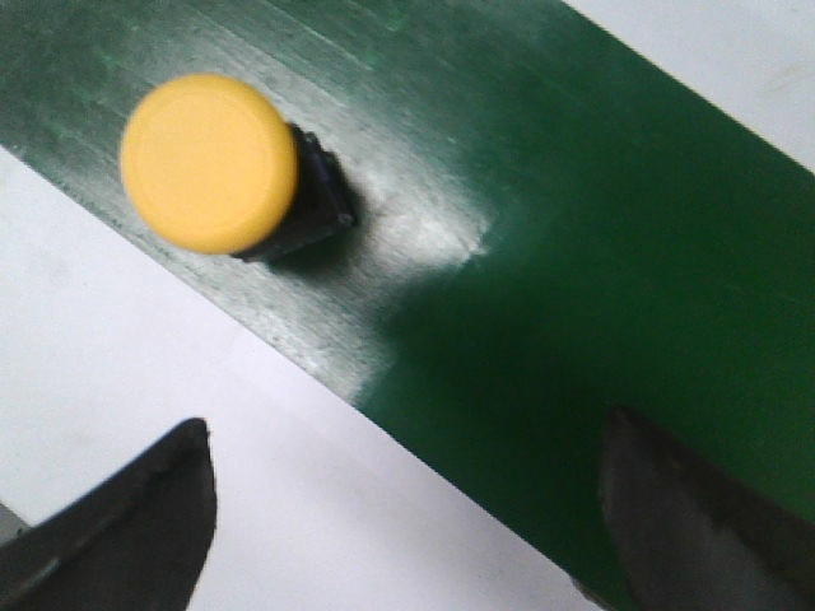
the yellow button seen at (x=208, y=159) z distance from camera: 13.1 centimeters.
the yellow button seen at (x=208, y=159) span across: 3.7 centimeters.
